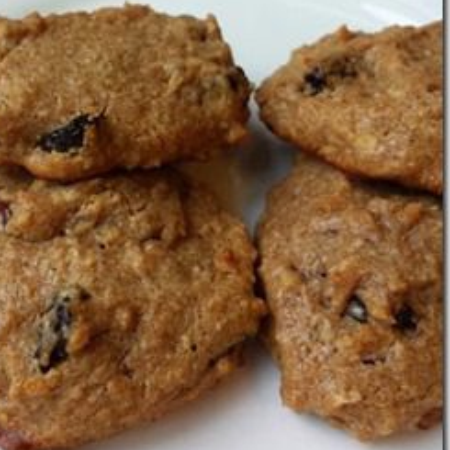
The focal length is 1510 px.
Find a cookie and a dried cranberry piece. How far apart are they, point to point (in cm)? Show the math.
Cookie: pixel (76, 302), depth ≈ 27.2 cm
Dried cranberry piece: pixel (56, 329), depth ≈ 27.0 cm
Gap in the image plane ≈ 0.6 cm
Depth gap = 27.2 - 27.0 = 0.2 cm
Distance = √(gap in the image plane² + depth gap²) = √(0.6² + 0.2²) = 0.6 cm
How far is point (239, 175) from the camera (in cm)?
32.0
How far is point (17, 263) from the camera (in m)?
0.279
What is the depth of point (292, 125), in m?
0.305
